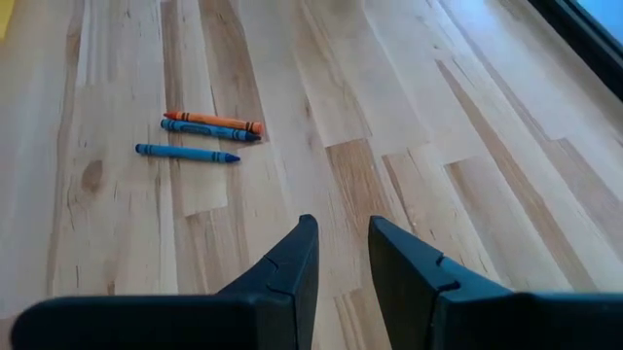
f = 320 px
the crayon at <148, 150> left/right of gripper	left
the crayon at <148, 150> range from camera	27.2 centimetres
